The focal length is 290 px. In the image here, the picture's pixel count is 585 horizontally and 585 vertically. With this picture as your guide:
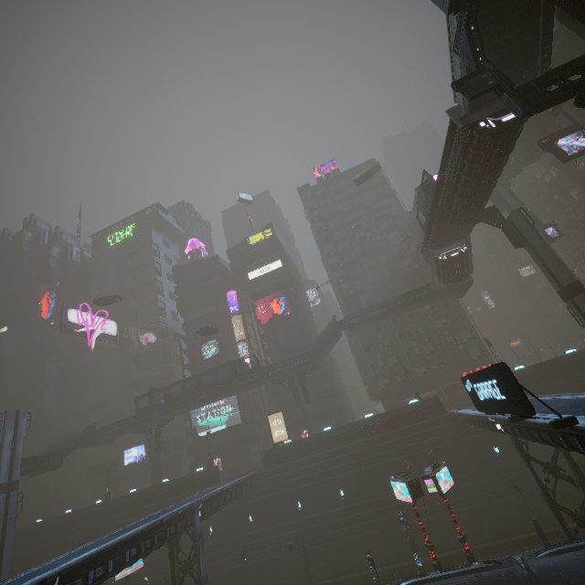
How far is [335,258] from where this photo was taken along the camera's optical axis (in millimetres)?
56594

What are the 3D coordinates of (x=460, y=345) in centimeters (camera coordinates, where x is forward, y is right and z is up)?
(4497, 2579, -822)

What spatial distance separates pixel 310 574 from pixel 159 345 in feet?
171

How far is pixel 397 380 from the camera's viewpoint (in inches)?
1864

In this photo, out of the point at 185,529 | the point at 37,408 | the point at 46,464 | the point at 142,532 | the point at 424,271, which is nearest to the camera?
the point at 142,532

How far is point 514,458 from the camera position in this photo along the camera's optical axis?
3127 centimetres

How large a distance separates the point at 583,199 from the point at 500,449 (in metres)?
49.4

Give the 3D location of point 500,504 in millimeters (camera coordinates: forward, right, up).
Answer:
(30188, 21461, -21839)

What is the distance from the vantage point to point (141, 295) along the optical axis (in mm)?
75750

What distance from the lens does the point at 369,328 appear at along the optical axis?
50.0 m

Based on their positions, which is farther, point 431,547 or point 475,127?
point 431,547

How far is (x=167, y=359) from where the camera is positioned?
225ft

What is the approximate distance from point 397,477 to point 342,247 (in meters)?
42.4

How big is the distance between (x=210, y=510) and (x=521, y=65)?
4267cm

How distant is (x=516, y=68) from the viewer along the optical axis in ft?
57.9

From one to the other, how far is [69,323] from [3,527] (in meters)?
38.7

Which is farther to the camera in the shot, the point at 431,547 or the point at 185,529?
the point at 185,529

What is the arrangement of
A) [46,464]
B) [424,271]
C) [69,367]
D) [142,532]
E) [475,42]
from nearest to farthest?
[475,42] < [142,532] < [46,464] < [424,271] < [69,367]

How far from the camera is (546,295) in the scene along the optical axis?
74625 mm

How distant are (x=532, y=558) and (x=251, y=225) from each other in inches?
2542

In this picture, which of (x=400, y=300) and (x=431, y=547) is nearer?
(x=431, y=547)

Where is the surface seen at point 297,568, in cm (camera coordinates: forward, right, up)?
(3350, 58, -3156)

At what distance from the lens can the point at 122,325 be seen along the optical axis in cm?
7338
